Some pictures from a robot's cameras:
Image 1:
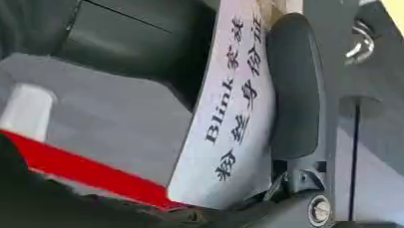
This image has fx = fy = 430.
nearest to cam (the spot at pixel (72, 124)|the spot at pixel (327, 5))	the spot at pixel (327, 5)
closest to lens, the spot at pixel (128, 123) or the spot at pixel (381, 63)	the spot at pixel (381, 63)
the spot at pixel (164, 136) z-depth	11.1 ft
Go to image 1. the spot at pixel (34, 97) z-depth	9.7 ft
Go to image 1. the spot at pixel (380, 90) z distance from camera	6.7 ft
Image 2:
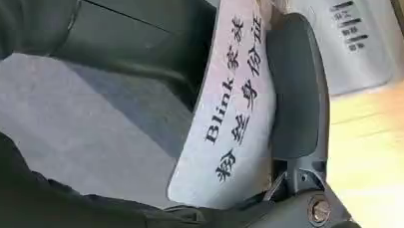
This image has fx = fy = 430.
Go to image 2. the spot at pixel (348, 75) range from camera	0.6 ft
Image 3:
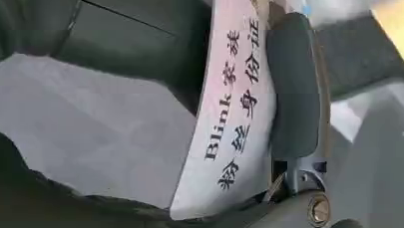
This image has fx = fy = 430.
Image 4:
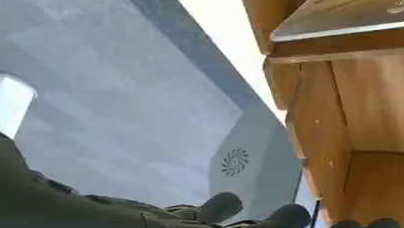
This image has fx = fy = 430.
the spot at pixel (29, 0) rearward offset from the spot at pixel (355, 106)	5.8 ft
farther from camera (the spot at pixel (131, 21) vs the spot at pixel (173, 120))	the spot at pixel (173, 120)
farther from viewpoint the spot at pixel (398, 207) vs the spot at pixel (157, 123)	the spot at pixel (157, 123)
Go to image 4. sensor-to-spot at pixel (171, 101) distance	7.8 ft
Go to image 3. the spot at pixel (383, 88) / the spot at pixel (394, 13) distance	3.8 ft
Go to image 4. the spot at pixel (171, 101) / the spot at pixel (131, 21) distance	2.1 ft
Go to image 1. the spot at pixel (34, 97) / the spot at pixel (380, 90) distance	7.0 ft
